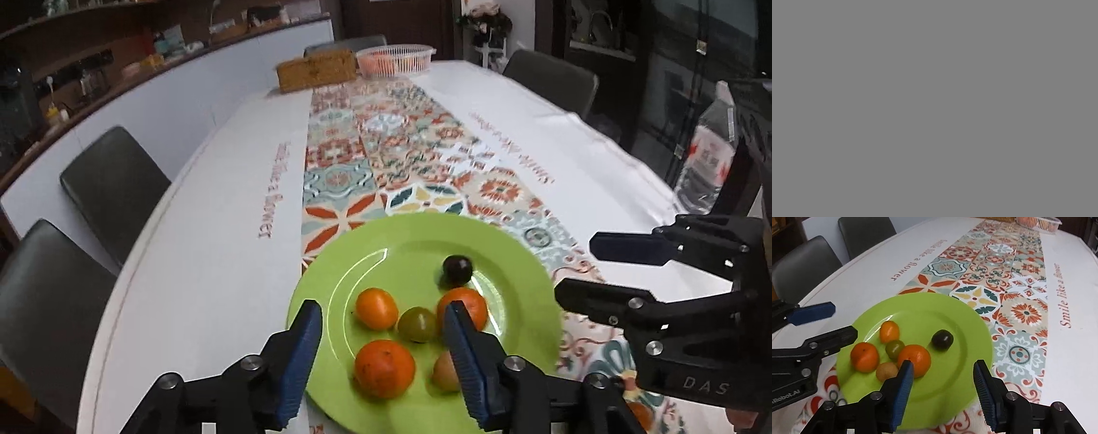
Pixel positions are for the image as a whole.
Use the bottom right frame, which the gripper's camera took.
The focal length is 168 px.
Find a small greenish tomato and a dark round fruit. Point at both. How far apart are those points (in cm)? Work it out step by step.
Small greenish tomato: pixel (894, 348), depth ≈ 20.2 cm
Dark round fruit: pixel (942, 340), depth ≈ 21.1 cm
Difference in the image plane ≈ 6.2 cm
Depth difference = 21.1 - 20.2 = 0.9 cm
Distance = √(difference in the image plane² + depth difference²) = √(6.2² + 0.9²) = 6.3 cm
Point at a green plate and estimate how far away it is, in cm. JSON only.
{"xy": [968, 322], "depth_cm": 23.7}
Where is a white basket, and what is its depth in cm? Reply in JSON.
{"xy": [1039, 219], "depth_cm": 60.3}
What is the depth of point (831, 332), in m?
0.11
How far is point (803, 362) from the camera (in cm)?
8.2
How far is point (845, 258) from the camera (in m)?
0.87
